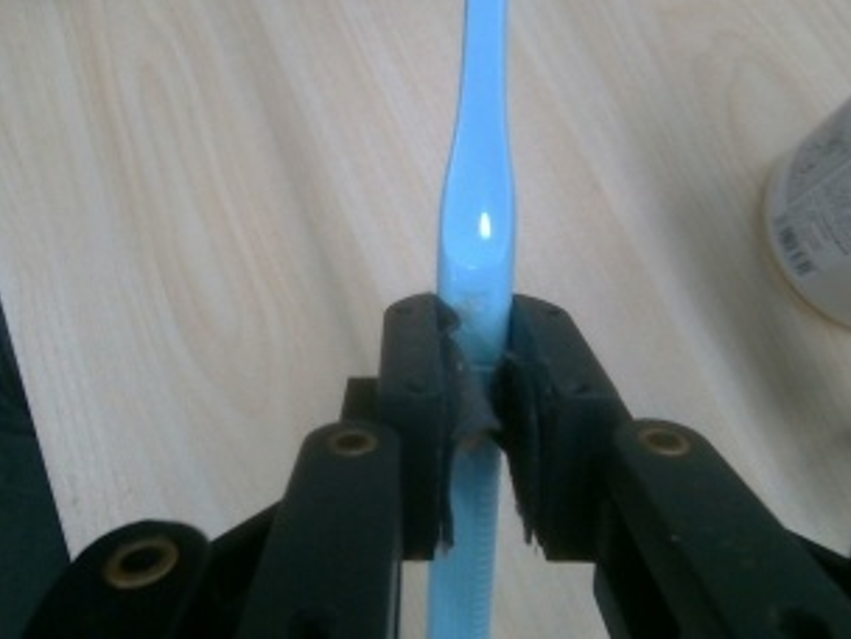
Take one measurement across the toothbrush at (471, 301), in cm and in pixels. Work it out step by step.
Physical span ≈ 1.0 cm
Endpoints: (445, 301), (512, 303)
Span in pixels = sqrt((512 - 445)^2 + (303 - 301)^2) = 67 px
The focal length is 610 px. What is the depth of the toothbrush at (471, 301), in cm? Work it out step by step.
Distance from the camera = focal length * physical span / span in pixels = 610 * 1.0 / 67 = 9.1 cm
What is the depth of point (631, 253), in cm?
19.3
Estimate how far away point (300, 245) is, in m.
0.193
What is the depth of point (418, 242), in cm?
19.3
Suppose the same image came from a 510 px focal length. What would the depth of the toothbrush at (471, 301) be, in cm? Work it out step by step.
Distance from the camera = focal length * physical span / span in pixels = 510 * 1.0 / 67 = 7.6 cm
